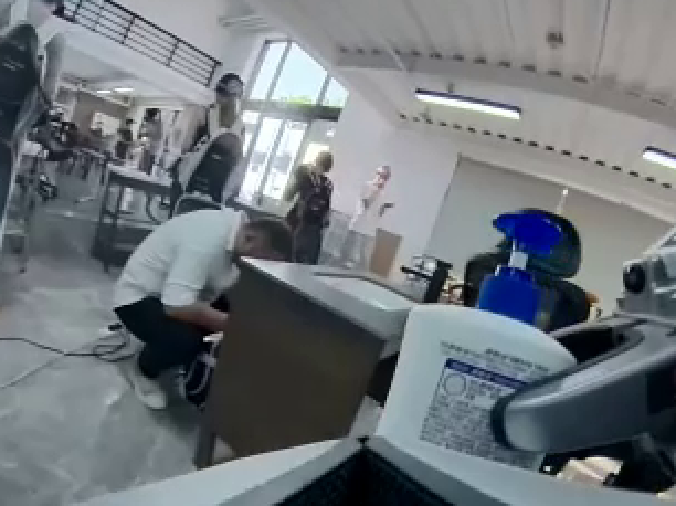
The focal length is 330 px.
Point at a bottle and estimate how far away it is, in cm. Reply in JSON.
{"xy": [465, 356], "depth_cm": 14.3}
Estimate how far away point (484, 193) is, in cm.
483.5
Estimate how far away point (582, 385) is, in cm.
11.5
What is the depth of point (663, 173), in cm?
324.1
